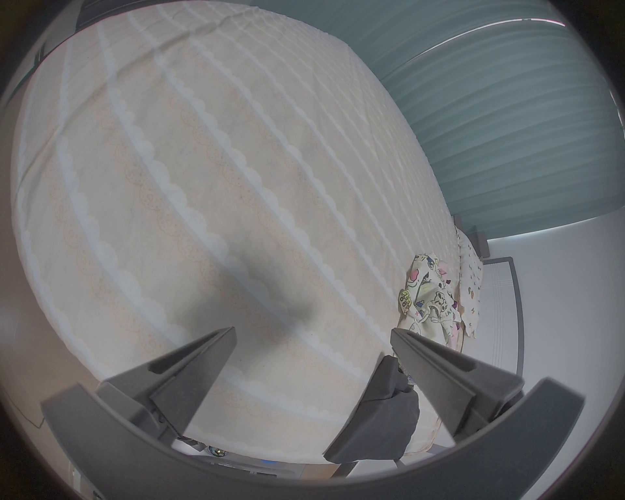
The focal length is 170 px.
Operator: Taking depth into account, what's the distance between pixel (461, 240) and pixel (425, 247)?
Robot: Taking depth into account, pixel (461, 240) and pixel (425, 247) are 35.8 inches apart.
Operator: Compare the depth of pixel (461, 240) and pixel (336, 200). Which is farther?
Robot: Depth comparison of pixel (461, 240) and pixel (336, 200): the farther is pixel (461, 240).
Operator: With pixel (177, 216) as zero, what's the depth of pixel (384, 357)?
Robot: Taking pixel (177, 216) as the reference, pixel (384, 357) is farther away by 5.2 inches.
